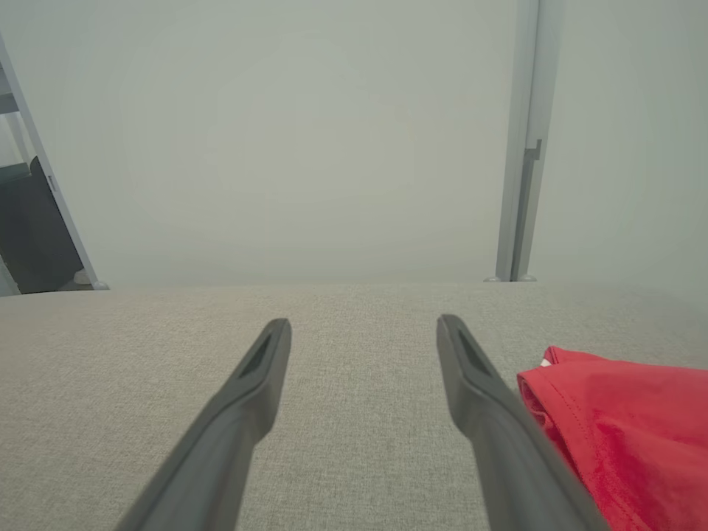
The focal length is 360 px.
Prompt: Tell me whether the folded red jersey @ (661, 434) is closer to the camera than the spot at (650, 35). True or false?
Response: True

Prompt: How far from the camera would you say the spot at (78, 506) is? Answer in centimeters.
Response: 20.3

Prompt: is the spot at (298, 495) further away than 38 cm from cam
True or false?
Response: False

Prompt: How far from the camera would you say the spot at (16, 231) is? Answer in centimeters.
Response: 139.8

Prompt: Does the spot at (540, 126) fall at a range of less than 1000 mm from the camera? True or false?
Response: True

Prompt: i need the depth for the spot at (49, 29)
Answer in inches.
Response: 27.7

